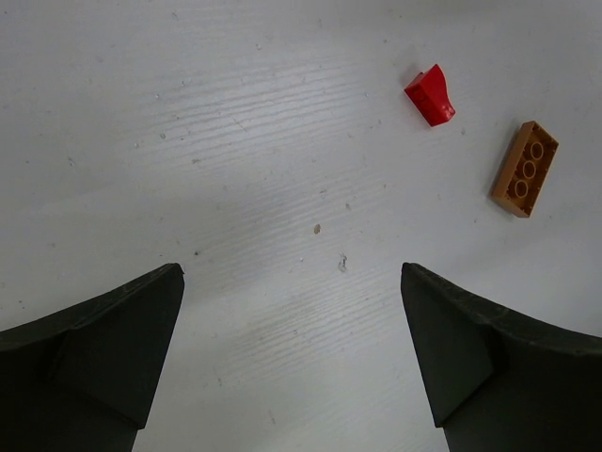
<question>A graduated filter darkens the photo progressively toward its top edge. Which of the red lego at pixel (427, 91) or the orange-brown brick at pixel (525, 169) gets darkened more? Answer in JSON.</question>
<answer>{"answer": "the red lego"}</answer>
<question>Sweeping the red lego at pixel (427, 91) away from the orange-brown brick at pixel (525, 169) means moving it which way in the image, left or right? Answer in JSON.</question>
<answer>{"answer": "left"}</answer>
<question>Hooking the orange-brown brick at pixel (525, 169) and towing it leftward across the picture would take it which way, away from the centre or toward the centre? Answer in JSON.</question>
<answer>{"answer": "toward the centre"}</answer>
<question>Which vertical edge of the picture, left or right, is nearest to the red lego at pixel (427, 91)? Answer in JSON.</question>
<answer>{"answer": "right"}</answer>
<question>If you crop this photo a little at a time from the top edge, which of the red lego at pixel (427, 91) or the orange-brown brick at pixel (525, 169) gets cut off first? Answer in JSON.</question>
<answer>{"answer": "the red lego"}</answer>
